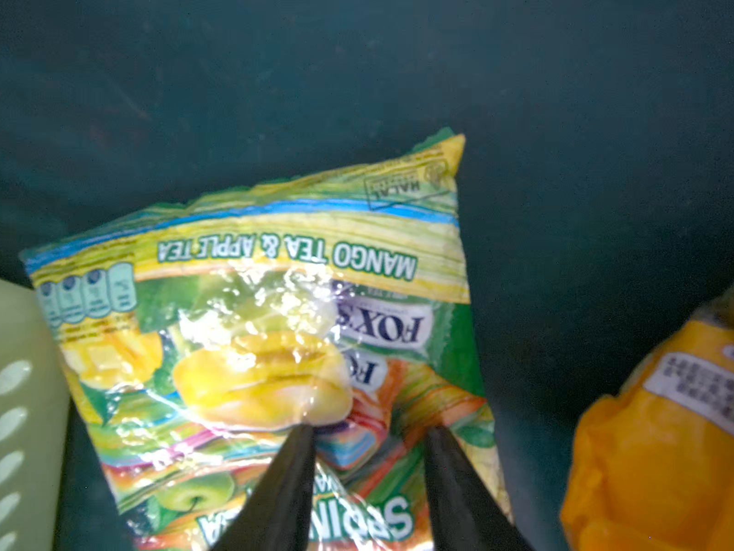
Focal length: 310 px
What is the distance between the camera and the surface at (299, 270)?
7.9 cm.
What is the distance between the camera and the surface at (395, 514)?
8.8 cm.
What is the distance between the camera and the surface at (133, 141)?
10.4 cm.
What is the distance between the camera and the surface at (367, 218)?
7.7 cm.
What is the distance between the camera and the surface at (250, 407)?
8.5 cm.
What is the distance between the camera and the surface at (284, 188)?
8.2 cm.
what is distance between the surface at (367, 218) and the surface at (395, 514)
7.7 cm.
What is the Euclidean distance between the surface at (250, 407) and the surface at (133, 141)?
9.3 cm.
